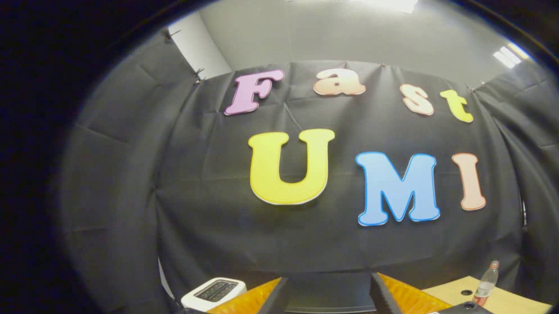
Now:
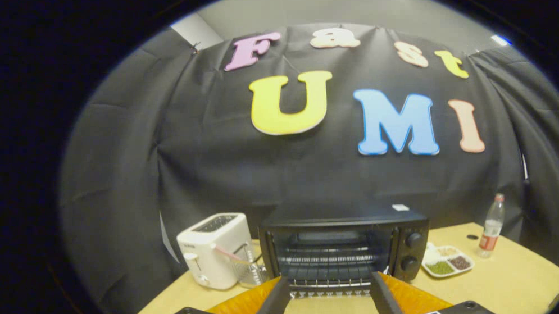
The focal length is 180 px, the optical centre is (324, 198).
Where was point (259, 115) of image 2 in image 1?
[258, 180]
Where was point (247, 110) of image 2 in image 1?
[246, 170]
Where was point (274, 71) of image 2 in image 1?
[275, 123]
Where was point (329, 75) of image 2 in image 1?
[331, 135]
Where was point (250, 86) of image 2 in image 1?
[250, 141]
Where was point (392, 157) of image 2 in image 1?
[392, 226]
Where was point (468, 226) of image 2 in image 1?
[464, 280]
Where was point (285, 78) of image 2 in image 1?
[286, 136]
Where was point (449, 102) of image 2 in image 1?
[453, 157]
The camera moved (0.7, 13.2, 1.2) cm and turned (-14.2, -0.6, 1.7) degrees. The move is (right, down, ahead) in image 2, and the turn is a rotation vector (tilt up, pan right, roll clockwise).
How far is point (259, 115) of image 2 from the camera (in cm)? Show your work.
In image 1: (258, 180)
Lens distortion: too large to triangulate
Estimated depth: about 59.7 cm
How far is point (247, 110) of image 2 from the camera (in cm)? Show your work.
In image 1: (246, 170)
Lens distortion: too large to triangulate
Estimated depth: about 59.2 cm
